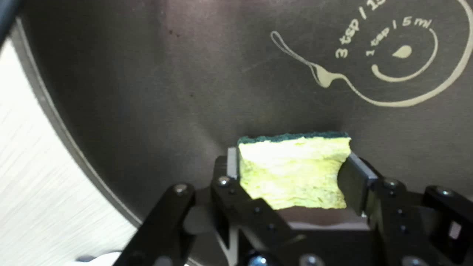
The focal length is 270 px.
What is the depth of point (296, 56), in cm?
14.2
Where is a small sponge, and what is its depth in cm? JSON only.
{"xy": [291, 163], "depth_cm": 15.2}
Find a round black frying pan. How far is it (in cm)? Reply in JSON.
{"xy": [166, 77], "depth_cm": 16.0}
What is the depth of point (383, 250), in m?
0.082
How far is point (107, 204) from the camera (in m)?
0.246
